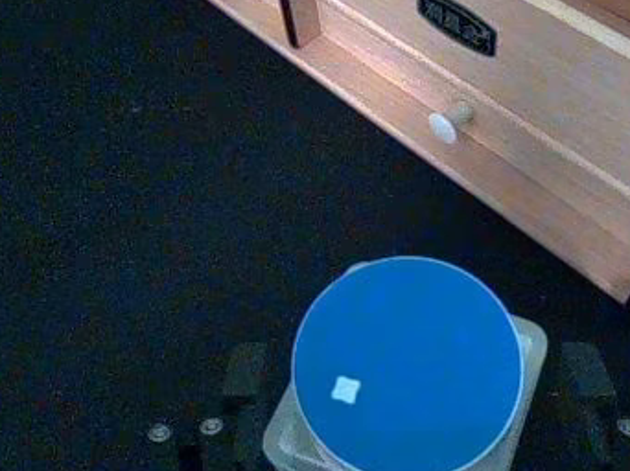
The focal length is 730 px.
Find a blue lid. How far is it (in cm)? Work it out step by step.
Location: (408, 370)
Endpoints: (293, 369), (522, 369)
Span in pixels = 522 − 293 = 229 px
Real span ≈ 5.1 cm
Distance from the camera = focal length × real span ÷ span in pixels = 730 × 5.1 ÷ 229 = 16.3 cm
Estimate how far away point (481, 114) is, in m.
0.24
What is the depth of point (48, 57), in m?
0.31
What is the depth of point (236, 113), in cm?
28.7
